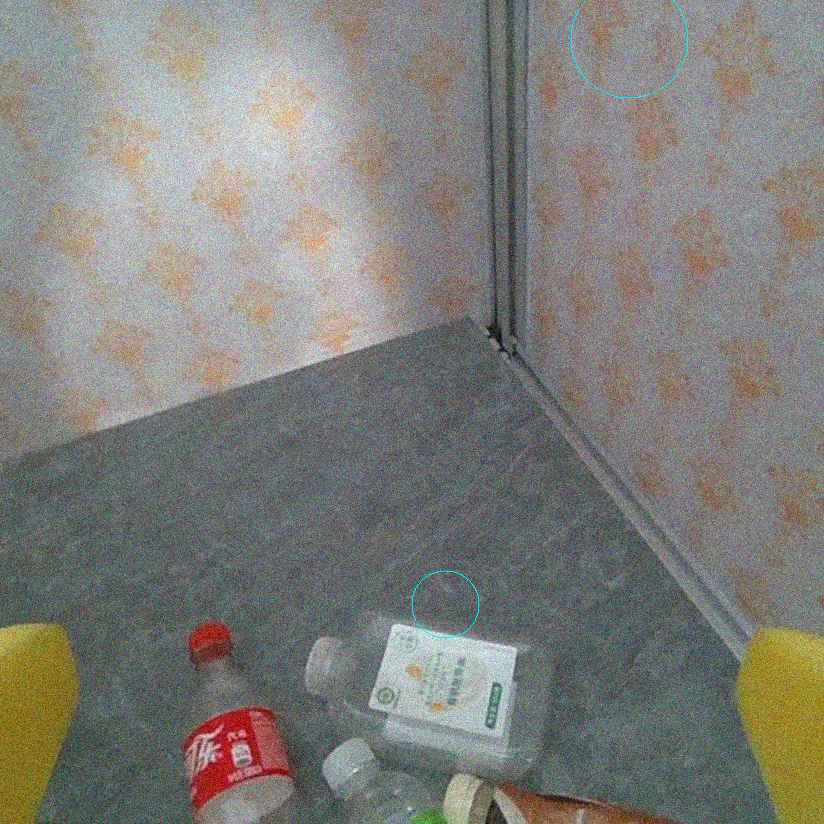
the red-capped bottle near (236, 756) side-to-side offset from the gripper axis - left by 103 mm
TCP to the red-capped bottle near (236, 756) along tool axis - 202 mm
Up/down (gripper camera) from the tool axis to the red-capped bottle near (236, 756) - down
